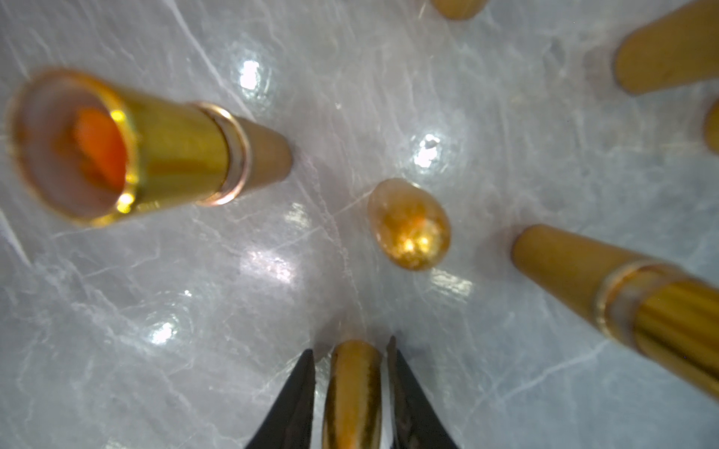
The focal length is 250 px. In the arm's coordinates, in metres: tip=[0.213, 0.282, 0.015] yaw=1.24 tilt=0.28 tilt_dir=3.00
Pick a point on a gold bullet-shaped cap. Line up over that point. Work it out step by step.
Gold bullet-shaped cap: at (353, 406)
Where the gripper would land: (353, 362)
Offset right in the image ≈ 0.001 m
Offset up in the image ≈ 0.003 m
Image right, in the arm's axes = (cos(yaw), sin(yaw)) = (cos(1.24), sin(1.24)) = (0.325, 0.946)
Image up, in the arm's axes = (-sin(yaw), cos(yaw)) = (-0.946, 0.325)
Move = offset right · image right + offset up · image up = 0.001 · (0.325, 0.946) + 0.003 · (-0.946, 0.325) = (-0.003, 0.002) m
Goal = tip + move = (0.213, 0.282) + (-0.003, 0.002) = (0.210, 0.284) m
Distance to move = √((-0.003)² + 0.002²) = 0.004 m
Lined up to begin with (within 0.02 m)? 0.004 < 0.02, so yes
